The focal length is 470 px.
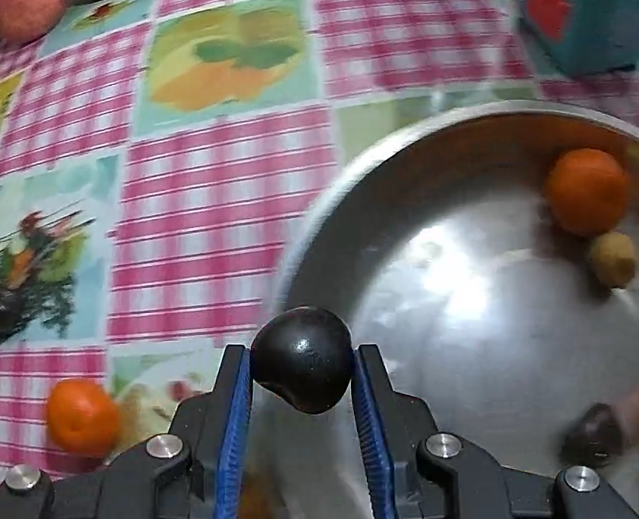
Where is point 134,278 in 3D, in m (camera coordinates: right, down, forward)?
(-0.095, 0.010, 0.226)

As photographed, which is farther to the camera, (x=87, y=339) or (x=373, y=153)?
(x=87, y=339)

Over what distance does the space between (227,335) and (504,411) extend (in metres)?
0.13

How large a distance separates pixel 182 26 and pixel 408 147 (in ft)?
0.70

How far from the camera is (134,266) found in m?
0.23

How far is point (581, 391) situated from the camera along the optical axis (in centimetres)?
17.3

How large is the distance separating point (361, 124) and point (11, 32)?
0.34 meters

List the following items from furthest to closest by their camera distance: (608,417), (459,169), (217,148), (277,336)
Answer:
(217,148) > (459,169) > (608,417) > (277,336)

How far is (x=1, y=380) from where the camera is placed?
0.709 ft

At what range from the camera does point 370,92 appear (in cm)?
24.8

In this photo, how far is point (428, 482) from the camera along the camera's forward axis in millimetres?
73

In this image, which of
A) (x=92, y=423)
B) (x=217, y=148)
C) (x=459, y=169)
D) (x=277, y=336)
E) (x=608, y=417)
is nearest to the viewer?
(x=277, y=336)

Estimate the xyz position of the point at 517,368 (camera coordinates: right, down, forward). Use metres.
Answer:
(0.085, 0.047, 0.182)

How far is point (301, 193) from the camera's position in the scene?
0.23 metres

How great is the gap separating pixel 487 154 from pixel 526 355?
0.303 feet

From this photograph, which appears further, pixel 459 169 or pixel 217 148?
pixel 217 148

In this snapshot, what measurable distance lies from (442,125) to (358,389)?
131 mm

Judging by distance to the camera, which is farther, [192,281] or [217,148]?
[217,148]

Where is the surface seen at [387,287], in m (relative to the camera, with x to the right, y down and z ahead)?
(0.030, 0.012, 0.203)

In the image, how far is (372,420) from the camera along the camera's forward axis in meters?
0.09

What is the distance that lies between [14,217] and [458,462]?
298 mm

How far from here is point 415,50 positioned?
25.6 cm

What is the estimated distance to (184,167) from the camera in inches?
9.81
